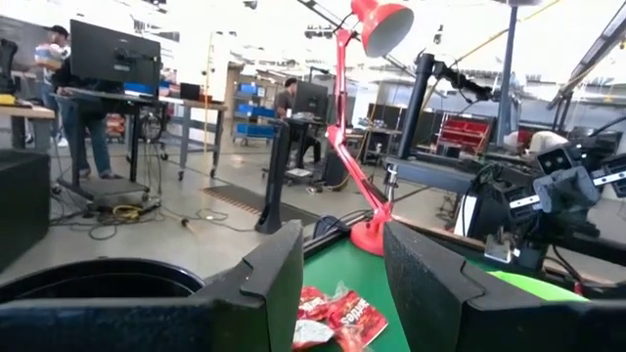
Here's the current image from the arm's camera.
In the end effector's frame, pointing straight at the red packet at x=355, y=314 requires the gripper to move down.
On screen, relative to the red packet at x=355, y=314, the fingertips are higher.
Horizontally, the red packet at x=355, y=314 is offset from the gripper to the right.
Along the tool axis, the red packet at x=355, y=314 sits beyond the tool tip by 9in.
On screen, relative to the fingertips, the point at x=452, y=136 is higher.
